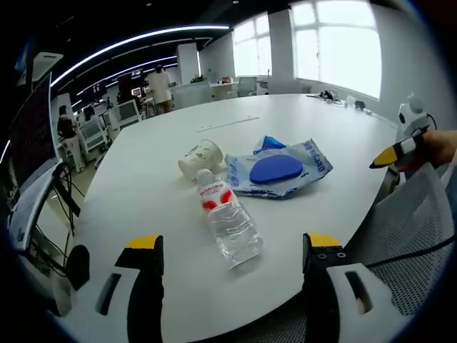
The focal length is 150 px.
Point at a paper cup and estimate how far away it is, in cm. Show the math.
Pixel: (198, 158)
Opposite edges: (184, 175), (218, 147)
Apparent size = √((218 - 184)² + (175 - 147)²) = 44 px
True size ≈ 9.8 cm
Distance = focal length · true size / apparent size = 150 · 9.8 / 44 = 33.4 cm
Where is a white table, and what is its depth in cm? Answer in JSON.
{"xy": [143, 186], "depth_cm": 32.0}
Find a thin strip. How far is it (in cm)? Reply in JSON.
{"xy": [226, 124], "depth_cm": 61.2}
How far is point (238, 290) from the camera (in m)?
0.14
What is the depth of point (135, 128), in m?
0.80
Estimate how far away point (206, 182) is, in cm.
23.9
